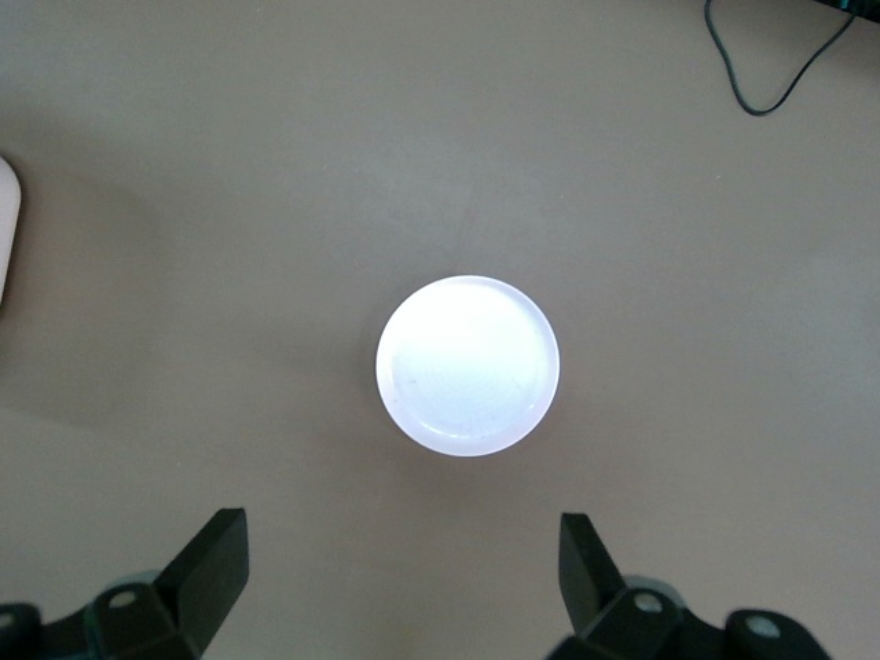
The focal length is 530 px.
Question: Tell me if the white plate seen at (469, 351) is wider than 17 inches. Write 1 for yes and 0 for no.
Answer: 0

